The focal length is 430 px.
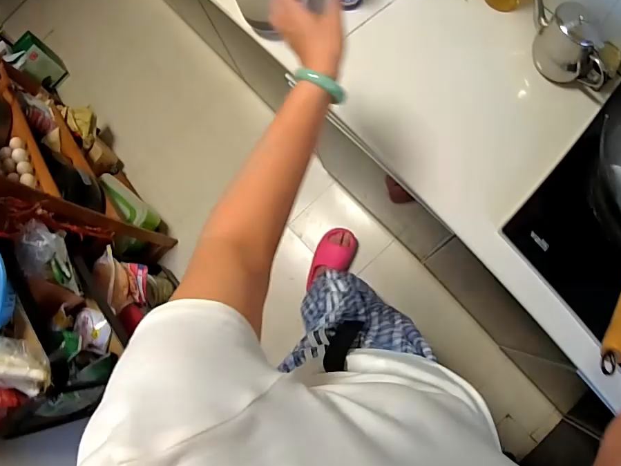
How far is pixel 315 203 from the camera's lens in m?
1.536

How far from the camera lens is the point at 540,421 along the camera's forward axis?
1.305m

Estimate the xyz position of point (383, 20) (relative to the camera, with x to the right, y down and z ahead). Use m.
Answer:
(0.146, -0.423, 0.768)

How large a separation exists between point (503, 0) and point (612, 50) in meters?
0.257

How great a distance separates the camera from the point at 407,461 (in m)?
0.225

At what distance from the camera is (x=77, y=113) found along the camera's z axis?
4.623 ft

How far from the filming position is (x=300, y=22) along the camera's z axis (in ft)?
1.454

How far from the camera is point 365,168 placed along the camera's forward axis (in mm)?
1449

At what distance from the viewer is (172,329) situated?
9.52 inches

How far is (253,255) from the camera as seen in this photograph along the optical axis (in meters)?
0.401

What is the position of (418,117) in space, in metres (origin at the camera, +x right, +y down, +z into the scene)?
(0.197, -0.209, 0.737)

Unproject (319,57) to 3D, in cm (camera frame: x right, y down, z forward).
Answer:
(0.9, -19.6, 44.7)

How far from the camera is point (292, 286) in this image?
4.813ft

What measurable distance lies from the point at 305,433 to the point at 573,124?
2.538 feet
